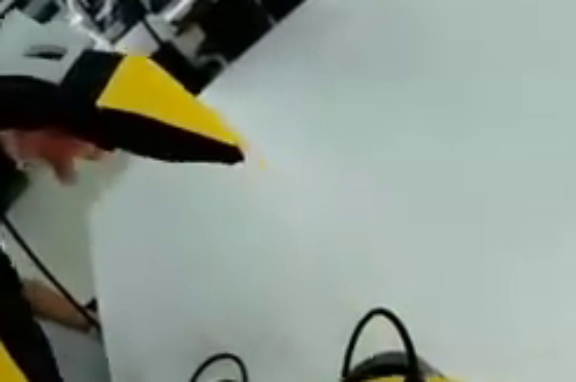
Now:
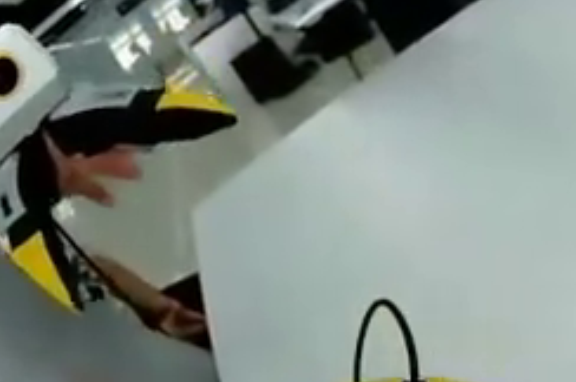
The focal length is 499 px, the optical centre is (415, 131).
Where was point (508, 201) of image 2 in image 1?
[342, 148]
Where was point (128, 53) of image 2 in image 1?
hidden
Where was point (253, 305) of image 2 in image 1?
[132, 283]
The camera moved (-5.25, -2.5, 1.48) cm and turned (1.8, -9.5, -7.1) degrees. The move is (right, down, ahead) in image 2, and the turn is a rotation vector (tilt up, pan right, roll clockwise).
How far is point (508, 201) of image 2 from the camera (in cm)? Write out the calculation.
In image 1: (342, 148)
Lens distortion: small
Corrected for the turn = (342, 148) rotated by (-1.8, 9.5, 7.1) degrees = (423, 159)
Parallax in x = 423 - 508 = -85 px
Pixels from centre = 423 - 415 = 8 px
Depth = (focal length × move right - pixels from centre × move ahead) / parallax = (499 × (-5.25) - 8 × 1.48) / (-85) = (-2619.75 - 11.84) / (-85) = -2631.59 / (-85) = 31.0 cm
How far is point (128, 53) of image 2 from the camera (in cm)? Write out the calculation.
In image 1: hidden, so can't triangulate
Depth by eye ≈ 460.9 cm
